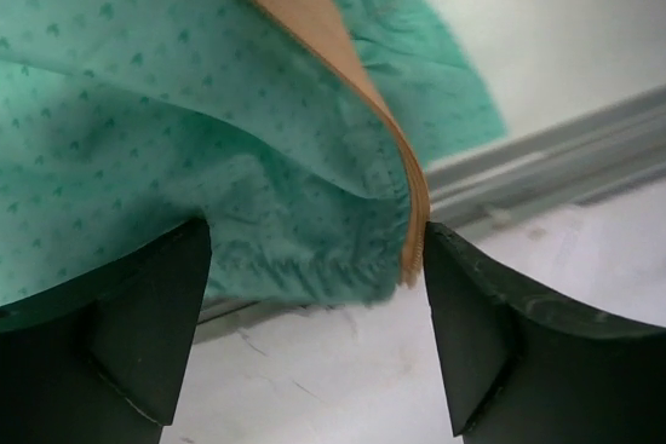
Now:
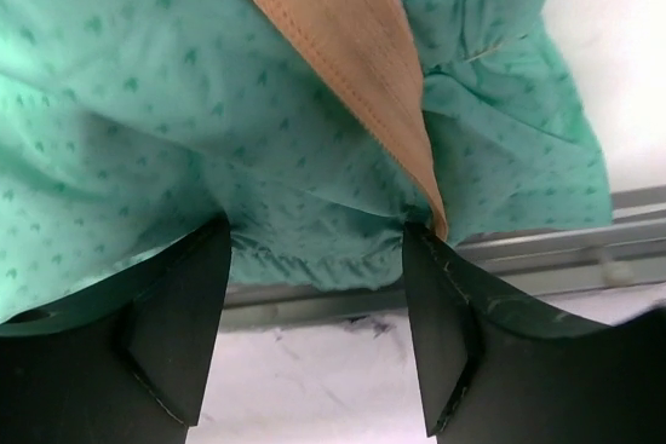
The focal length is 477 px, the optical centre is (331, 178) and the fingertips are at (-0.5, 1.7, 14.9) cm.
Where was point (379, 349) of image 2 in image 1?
[333, 327]
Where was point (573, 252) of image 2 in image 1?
[468, 212]
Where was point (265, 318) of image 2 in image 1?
[229, 324]
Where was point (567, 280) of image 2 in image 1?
[467, 233]
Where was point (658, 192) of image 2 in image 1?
[511, 149]
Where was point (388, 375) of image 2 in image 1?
[344, 352]
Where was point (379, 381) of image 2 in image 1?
[338, 360]
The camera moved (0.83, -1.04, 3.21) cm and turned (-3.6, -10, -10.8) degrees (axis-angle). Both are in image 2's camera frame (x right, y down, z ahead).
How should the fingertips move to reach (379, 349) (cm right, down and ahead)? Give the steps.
Same point in image 1: (333, 327)
Lens distortion: small
Corrected for the turn = (333, 327) rotated by (3.6, 10, 10.8) degrees = (391, 302)
Disparity in y = 302 - 349 = -47 px
Pixels from centre = 302 - 178 = 124 px
Depth = (focal length * move down - pixels from centre * move ahead) / disparity = (477 * (-1.04) - 124 * 3.21) / (-47) = (-496.08 - 398.04) / (-47) = -894.12 / (-47) = 19.0 cm
Right of the camera = (x - centre x) * depth / focal length = (379 - 331) * 19.0 / 477 = 1.9 cm
Down from the camera = (y - centre y) * depth / focal length = (349 - 178) * 19.0 / 477 = 6.8 cm
Offset = (right, down, depth) - fingertips = (1.9, 6.8, 19.0) - (-0.5, 1.7, 14.9) = (2.4, 5.1, 4.1) cm
Would the fingertips close on that exact spot? no
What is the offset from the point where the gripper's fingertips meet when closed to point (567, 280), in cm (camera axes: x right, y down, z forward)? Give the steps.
Same point in image 1: (467, 233)
Lens distortion: small
Corrected for the turn = (467, 233) rotated by (3.6, 10, 10.8) degrees = (550, 240)
Disparity in y = 240 - 280 = -40 px
Pixels from centre = 240 - 178 = 62 px
Depth = (focal length * move down - pixels from centre * move ahead) / disparity = (477 * (-1.04) - 62 * 3.21) / (-40) = (-496.08 - 199.02) / (-40) = -695.1 / (-40) = 17.4 cm
Right of the camera = (x - centre x) * depth / focal length = (567 - 331) * 17.4 / 477 = 8.6 cm
Down from the camera = (y - centre y) * depth / focal length = (280 - 178) * 17.4 / 477 = 3.7 cm
Offset = (right, down, depth) - fingertips = (8.6, 3.7, 17.4) - (-0.5, 1.7, 14.9) = (9.1, 2.0, 2.5) cm
Would the fingertips close on that exact spot? no
